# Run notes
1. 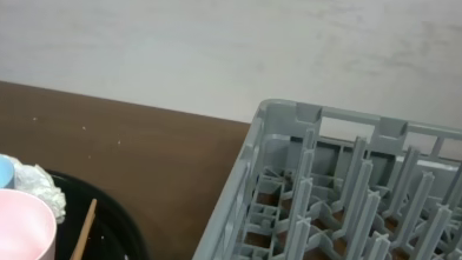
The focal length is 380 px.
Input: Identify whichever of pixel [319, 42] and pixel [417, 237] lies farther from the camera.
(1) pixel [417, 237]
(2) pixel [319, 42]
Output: (2) pixel [319, 42]
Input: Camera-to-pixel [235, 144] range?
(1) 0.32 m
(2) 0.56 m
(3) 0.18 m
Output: (2) 0.56 m
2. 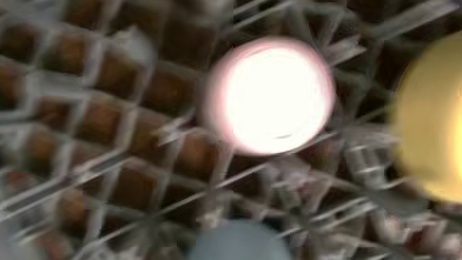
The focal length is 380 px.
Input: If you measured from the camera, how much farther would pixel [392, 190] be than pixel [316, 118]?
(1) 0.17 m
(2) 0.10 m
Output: (2) 0.10 m
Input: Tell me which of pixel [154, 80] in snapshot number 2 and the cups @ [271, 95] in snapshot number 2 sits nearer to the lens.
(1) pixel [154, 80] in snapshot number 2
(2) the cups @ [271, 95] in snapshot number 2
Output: (2) the cups @ [271, 95] in snapshot number 2
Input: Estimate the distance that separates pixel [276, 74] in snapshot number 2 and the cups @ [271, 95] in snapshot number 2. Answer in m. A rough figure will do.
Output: 0.01 m
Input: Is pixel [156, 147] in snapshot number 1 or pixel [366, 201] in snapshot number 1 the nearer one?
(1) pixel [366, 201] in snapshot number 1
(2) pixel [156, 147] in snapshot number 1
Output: (1) pixel [366, 201] in snapshot number 1
